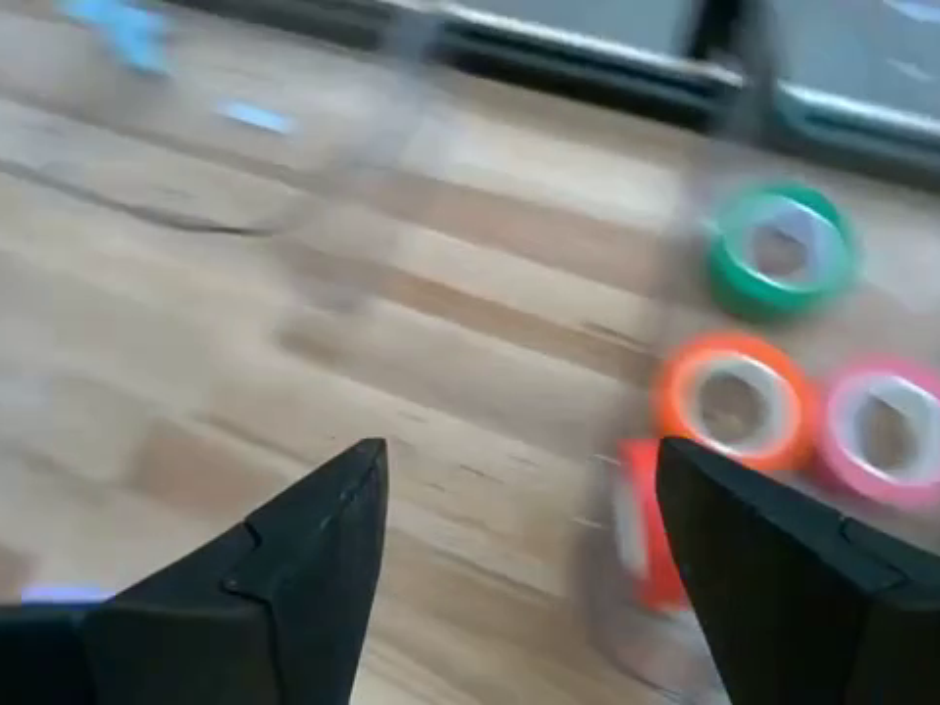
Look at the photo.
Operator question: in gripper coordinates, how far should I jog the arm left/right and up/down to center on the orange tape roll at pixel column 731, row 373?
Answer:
103 mm to the right; 50 mm down
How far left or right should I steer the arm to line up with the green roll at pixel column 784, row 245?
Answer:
133 mm to the right
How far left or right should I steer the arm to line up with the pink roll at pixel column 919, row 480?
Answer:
165 mm to the right
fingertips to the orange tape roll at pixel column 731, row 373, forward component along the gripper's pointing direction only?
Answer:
~162 mm
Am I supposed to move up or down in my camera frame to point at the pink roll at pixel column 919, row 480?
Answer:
down
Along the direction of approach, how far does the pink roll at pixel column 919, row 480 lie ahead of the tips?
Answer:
~118 mm
